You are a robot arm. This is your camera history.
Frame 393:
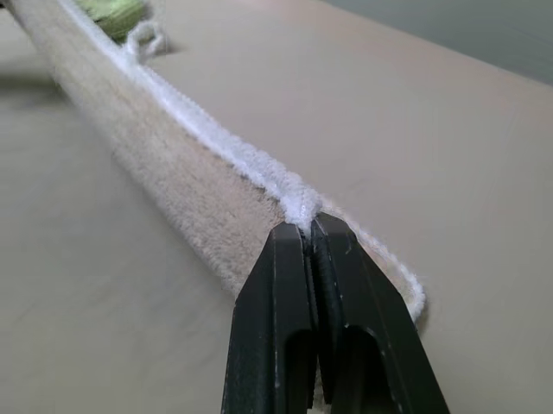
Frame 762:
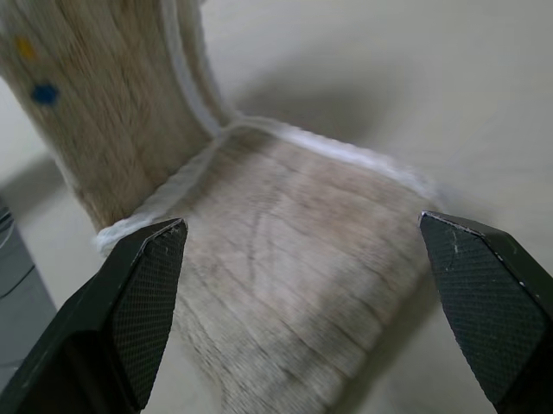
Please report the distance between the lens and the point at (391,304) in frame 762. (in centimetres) The picture puts the point at (391,304) in frame 762 at a depth of 13.3 centimetres.
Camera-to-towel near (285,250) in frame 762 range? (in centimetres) The camera is separated from the towel near (285,250) in frame 762 by 16.1 centimetres.
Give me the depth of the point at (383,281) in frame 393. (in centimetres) Looking through the camera, the point at (383,281) in frame 393 is about 6.6 centimetres away.
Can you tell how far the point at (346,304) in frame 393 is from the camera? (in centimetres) The range from the camera to the point at (346,304) in frame 393 is 6.0 centimetres.
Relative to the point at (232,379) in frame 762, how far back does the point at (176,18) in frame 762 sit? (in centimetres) The depth of the point at (176,18) in frame 762 exceeds that of the point at (232,379) in frame 762 by 5.0 centimetres.
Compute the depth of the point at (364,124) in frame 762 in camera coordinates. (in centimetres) Measured from the camera, the point at (364,124) in frame 762 is 20.7 centimetres away.
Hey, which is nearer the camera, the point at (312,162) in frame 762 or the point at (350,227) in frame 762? Of the point at (312,162) in frame 762 and the point at (350,227) in frame 762, the shallower in depth is the point at (350,227) in frame 762.
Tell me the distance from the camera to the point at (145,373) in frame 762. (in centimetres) The point at (145,373) in frame 762 appears at a camera distance of 6.8 centimetres.
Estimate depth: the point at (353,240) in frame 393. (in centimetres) The z-distance from the camera to the point at (353,240) in frame 393 is 7.6 centimetres.
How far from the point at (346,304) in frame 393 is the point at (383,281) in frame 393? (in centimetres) The direct distance between the point at (383,281) in frame 393 and the point at (346,304) in frame 393 works out to 1.1 centimetres.
